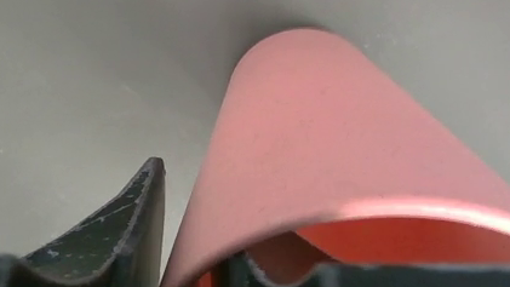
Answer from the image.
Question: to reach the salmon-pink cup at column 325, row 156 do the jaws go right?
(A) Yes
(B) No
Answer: A

